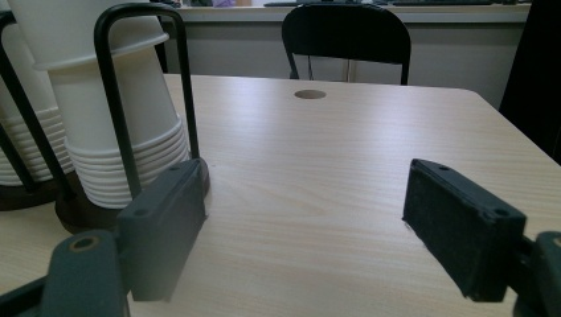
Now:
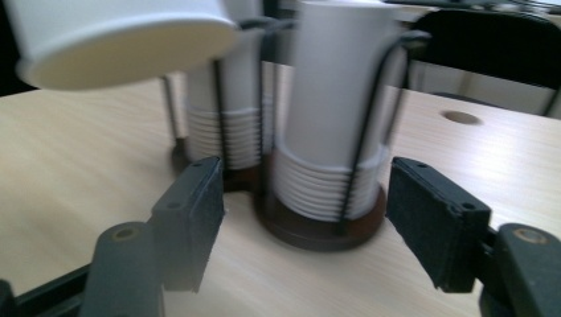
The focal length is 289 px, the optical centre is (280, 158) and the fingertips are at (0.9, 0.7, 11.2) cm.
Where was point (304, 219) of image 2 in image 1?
[107, 212]
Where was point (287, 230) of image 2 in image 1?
[86, 227]
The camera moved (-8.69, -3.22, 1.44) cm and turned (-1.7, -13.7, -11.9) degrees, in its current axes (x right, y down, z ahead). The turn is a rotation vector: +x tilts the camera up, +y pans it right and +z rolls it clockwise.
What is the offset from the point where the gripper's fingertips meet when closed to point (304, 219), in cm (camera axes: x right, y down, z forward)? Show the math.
Same point in image 1: (107, 212)
Lens distortion: small
With the camera's turn undone = (107, 212) rotated by (1.7, 13.7, 11.9) degrees = (185, 172)
Disparity in x = 185 - 304 = -119 px
Pixels from centre = 185 - 280 = -95 px
Depth = (focal length * move right - pixels from centre * move ahead) / disparity = (289 * (-8.69) - (-95) * 1.44) / (-119) = (-2511.41 - (-136.8)) / (-119) = -2374.61 / (-119) = 20.0 cm
Right of the camera = (x - centre x) * depth / focal length = (304 - 280) * 20.0 / 289 = 1.7 cm
Down from the camera = (y - centre y) * depth / focal length = (219 - 158) * 20.0 / 289 = 4.2 cm
Offset = (right, down, depth) - fingertips = (1.7, 4.2, 20.0) - (0.9, 0.7, 11.2) = (0.8, 3.5, 8.8) cm
Between the fingers? no
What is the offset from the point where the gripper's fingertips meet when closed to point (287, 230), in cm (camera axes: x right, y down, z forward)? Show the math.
Same point in image 1: (86, 227)
Lens distortion: small
With the camera's turn undone = (86, 227) rotated by (1.7, 13.7, 11.9) degrees = (166, 181)
Disparity in x = 166 - 287 = -121 px
Pixels from centre = 166 - 280 = -114 px
Depth = (focal length * move right - pixels from centre * move ahead) / disparity = (289 * (-8.69) - (-114) * 1.44) / (-121) = (-2511.41 - (-164.16)) / (-121) = -2347.25 / (-121) = 19.4 cm
Right of the camera = (x - centre x) * depth / focal length = (287 - 280) * 19.4 / 289 = 0.5 cm
Down from the camera = (y - centre y) * depth / focal length = (230 - 158) * 19.4 / 289 = 4.8 cm
Offset = (right, down, depth) - fingertips = (0.5, 4.8, 19.4) - (0.9, 0.7, 11.2) = (-0.4, 4.1, 8.2) cm
Between the fingers? no
